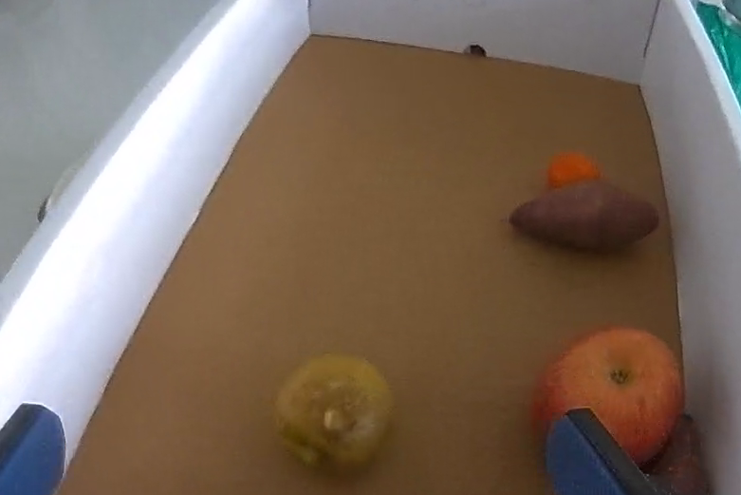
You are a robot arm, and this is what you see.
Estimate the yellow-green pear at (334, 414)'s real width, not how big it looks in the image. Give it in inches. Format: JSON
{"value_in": 1.7}
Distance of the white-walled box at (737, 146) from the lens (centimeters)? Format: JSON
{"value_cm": 21.3}
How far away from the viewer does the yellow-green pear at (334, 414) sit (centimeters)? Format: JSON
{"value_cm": 20.4}
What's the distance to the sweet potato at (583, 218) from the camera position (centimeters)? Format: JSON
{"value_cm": 27.1}
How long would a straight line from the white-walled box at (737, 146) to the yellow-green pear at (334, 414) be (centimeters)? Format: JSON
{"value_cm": 21.7}
